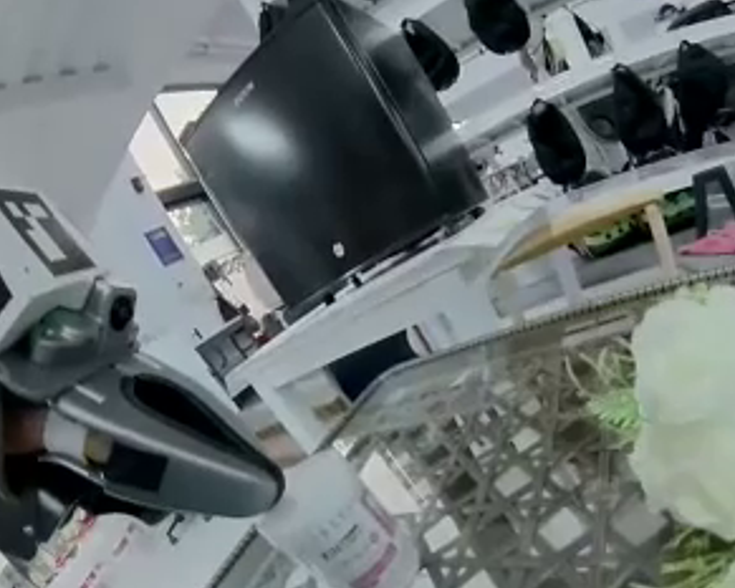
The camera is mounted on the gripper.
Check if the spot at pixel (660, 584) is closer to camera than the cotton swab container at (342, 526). yes
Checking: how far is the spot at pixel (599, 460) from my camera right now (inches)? It's roughly 7.3 in from the lens.
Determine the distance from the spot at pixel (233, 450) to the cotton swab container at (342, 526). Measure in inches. Approximately 2.6 in.
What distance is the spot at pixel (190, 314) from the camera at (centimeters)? It's about 418.3 cm away.
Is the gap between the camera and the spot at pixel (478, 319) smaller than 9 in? no
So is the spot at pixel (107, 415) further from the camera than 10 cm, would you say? yes
